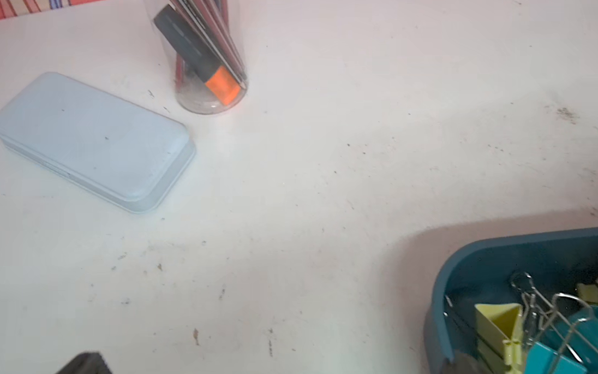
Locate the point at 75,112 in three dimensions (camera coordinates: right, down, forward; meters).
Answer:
(-0.225, -0.070, 0.348)

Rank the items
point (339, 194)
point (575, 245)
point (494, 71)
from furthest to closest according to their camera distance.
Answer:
point (494, 71) → point (339, 194) → point (575, 245)

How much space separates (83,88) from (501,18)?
1.666 ft

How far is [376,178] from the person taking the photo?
0.351m

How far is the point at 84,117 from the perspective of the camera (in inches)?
13.57

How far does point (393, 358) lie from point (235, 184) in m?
0.186

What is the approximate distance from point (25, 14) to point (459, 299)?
632 millimetres

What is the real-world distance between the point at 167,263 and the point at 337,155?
183mm

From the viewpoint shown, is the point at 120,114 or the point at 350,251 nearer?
the point at 350,251

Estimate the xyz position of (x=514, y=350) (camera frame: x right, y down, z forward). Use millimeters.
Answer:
(117, 83, 216)

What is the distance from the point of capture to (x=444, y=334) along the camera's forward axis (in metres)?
0.216

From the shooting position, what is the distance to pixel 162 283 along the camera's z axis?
29.4 centimetres

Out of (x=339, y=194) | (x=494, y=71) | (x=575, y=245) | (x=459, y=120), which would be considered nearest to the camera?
(x=575, y=245)

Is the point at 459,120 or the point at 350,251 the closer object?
the point at 350,251

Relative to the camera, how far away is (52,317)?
0.912 feet

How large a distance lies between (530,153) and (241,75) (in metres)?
0.297

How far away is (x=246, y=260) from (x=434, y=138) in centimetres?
21.7

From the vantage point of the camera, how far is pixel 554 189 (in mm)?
347

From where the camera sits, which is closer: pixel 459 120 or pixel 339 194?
pixel 339 194

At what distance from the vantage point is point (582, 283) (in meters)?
0.299

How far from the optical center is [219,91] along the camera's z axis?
1.242 feet

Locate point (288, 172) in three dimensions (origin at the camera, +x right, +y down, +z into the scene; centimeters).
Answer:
(-1.1, -1.4, 35.3)

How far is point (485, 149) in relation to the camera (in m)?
0.370
